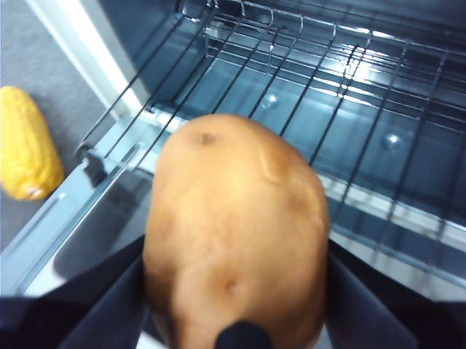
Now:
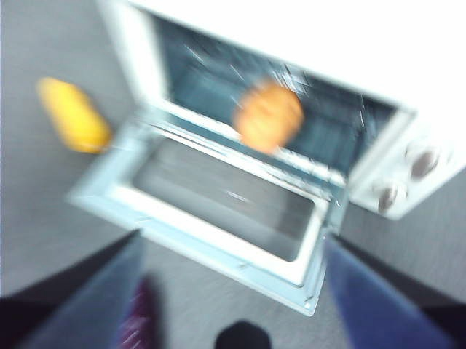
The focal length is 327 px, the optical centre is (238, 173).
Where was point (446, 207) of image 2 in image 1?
out of view
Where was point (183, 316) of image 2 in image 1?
on the gripper
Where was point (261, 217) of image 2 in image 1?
hidden
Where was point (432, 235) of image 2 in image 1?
out of view
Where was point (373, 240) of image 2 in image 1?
out of view
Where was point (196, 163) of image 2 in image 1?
hidden
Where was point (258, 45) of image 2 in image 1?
out of view
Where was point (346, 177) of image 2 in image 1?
out of view
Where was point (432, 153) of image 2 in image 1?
out of view
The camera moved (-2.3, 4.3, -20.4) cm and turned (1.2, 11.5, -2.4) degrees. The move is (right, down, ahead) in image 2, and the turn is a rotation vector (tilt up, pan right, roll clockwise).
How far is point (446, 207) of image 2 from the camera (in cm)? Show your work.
Same point in image 1: out of view, so can't triangulate
Estimated depth ≈ 45.2 cm
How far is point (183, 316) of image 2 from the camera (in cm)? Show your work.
Same point in image 1: it moves with the camera, so can't triangulate
Estimated depth ≈ 6.0 cm
